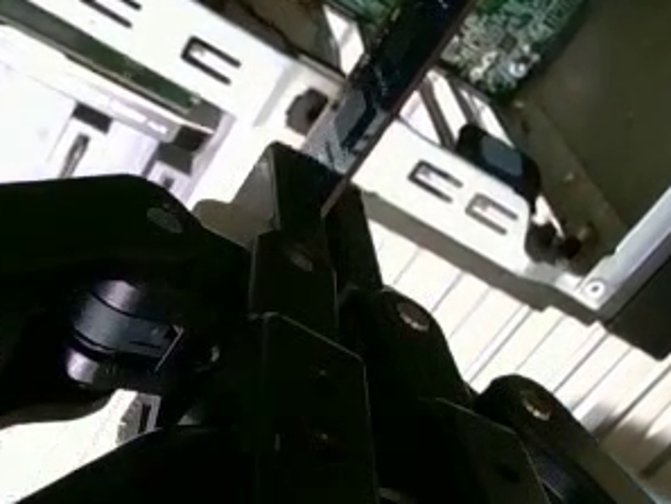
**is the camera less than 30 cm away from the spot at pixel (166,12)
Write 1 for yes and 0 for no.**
1

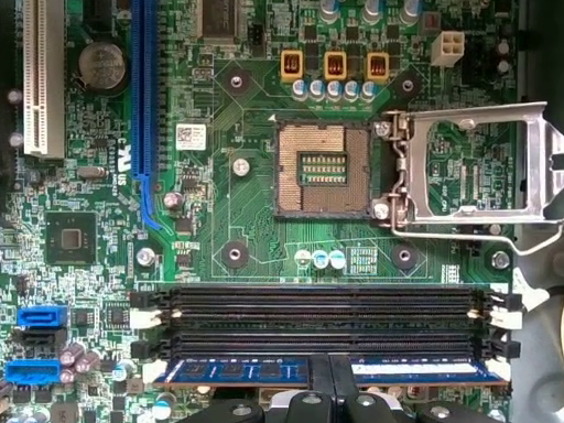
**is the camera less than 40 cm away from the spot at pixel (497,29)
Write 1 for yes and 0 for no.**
1

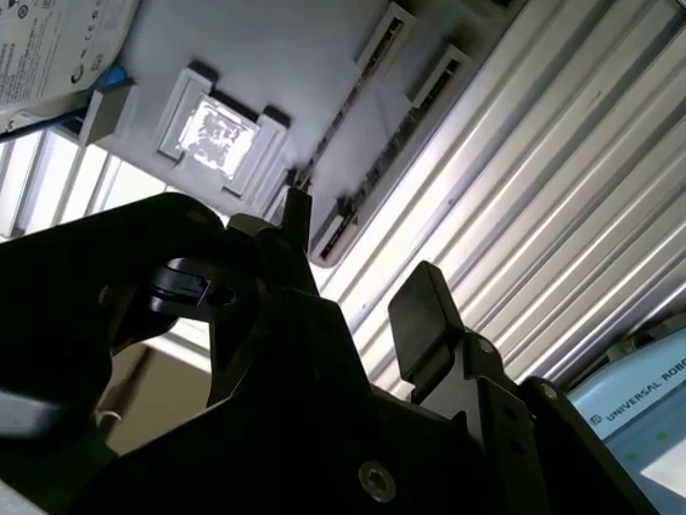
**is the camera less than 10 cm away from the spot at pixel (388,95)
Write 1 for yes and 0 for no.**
0

